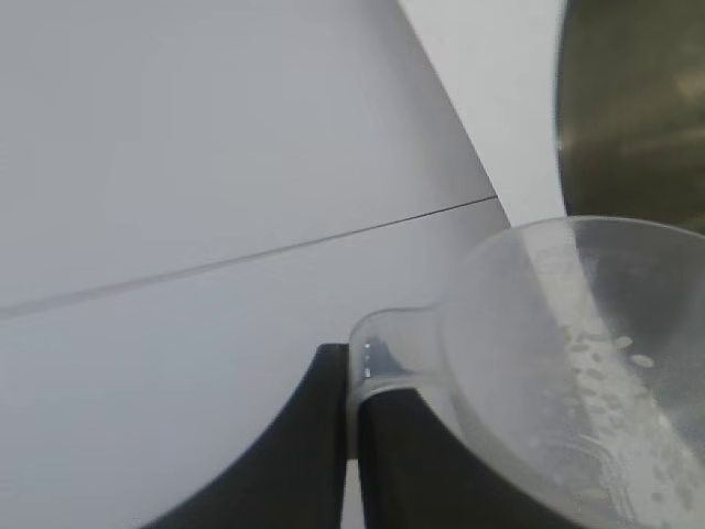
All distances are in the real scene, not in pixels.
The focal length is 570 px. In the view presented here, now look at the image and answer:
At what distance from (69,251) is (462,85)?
0.35 metres

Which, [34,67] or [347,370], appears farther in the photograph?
[34,67]

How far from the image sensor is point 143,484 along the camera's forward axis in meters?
0.41

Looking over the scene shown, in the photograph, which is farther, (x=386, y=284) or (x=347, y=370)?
(x=386, y=284)

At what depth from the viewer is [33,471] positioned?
39.8cm

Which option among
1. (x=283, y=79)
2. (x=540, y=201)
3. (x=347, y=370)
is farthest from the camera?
(x=283, y=79)

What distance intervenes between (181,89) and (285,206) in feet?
0.46

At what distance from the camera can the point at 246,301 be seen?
470mm

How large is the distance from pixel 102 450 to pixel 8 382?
8.3 cm

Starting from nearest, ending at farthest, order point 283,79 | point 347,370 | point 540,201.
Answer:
1. point 347,370
2. point 540,201
3. point 283,79

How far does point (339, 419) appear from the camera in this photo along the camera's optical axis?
0.09 m

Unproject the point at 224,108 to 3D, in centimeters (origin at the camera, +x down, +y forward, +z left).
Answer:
(-12.6, 51.3, 12.4)

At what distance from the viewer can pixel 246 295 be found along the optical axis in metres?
0.47

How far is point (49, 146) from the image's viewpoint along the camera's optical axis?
0.47 metres

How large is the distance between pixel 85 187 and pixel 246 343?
0.596 ft

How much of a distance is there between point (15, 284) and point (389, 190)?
1.030 feet

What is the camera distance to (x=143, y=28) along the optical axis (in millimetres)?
513

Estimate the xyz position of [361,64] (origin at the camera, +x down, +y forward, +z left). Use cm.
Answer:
(-18.1, 56.0, 0.1)

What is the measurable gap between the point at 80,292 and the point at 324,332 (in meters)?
0.19

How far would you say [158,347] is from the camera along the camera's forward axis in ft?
1.45

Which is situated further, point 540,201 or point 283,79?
point 283,79

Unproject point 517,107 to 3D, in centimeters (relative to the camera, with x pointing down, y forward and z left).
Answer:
(-10.8, 43.6, -11.7)

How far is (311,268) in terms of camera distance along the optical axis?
492 millimetres
